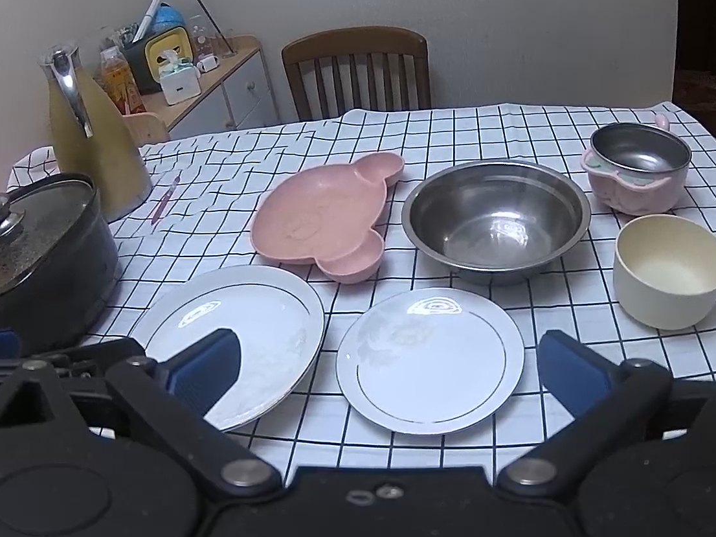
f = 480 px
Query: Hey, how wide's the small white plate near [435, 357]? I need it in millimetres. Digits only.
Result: 154
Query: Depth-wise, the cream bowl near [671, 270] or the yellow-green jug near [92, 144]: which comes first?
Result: cream bowl
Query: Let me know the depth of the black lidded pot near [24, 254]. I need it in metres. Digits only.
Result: 0.394
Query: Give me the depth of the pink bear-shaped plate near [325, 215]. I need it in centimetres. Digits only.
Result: 58.9
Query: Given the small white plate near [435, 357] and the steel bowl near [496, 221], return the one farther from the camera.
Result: steel bowl
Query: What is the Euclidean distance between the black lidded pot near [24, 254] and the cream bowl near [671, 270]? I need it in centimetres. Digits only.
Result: 65.8
